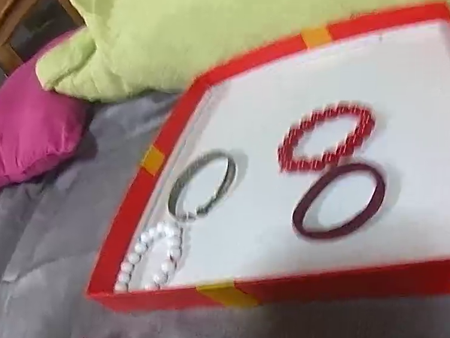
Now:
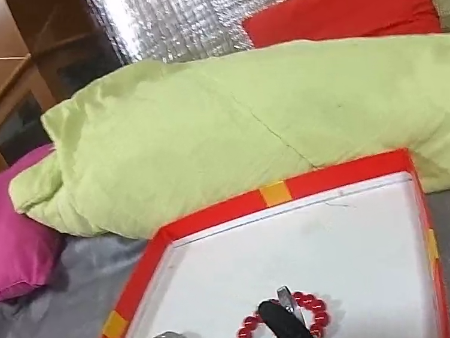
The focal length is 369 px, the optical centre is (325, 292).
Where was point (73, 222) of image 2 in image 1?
[106, 85]
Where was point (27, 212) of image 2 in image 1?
[55, 87]
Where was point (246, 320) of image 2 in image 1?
[291, 131]
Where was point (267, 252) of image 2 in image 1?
[309, 83]
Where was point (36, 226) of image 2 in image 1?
[64, 99]
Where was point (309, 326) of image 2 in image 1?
[353, 130]
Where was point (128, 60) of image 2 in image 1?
out of view
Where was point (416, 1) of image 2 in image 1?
out of view
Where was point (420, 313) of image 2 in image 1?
out of view
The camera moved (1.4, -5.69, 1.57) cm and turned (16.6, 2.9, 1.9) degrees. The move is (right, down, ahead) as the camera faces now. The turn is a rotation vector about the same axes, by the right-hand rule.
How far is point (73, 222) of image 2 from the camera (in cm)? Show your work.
Same point in image 1: (106, 85)
Lens distortion: too large to triangulate
Depth ≈ 39.5 cm
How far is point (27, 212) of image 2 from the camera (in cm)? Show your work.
Same point in image 1: (55, 87)
Lens distortion: too large to triangulate
Depth ≈ 40.9 cm
